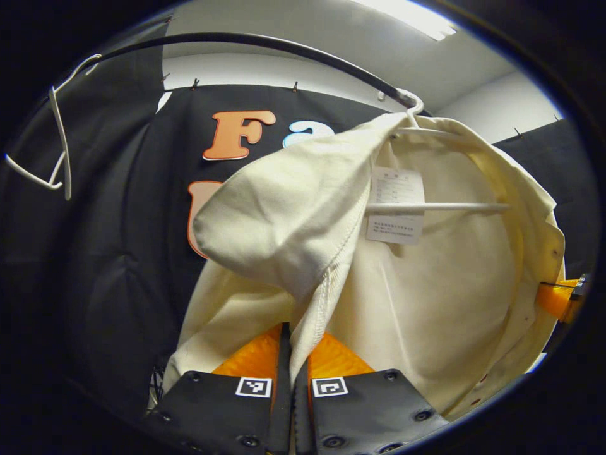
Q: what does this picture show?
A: a gripper with orange and black fingers is holding a cream garment that hangs on a white hanger in front of a black backdrop.
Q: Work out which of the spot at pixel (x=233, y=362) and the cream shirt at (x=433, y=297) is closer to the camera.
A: the spot at pixel (x=233, y=362)
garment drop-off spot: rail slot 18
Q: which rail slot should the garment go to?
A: it should go to rail slot 18.
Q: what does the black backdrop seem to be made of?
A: it looks like fabric.
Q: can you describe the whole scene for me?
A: a cream garment hangs from a dark rail on a white hanger, with another white hanger off to the left. a black and orange gripper pinches the cloth from below, and a second orange gripper-like thing is at the right edge. behind it all are black cloth with colourful letters on it, pale walls and a ceiling light.
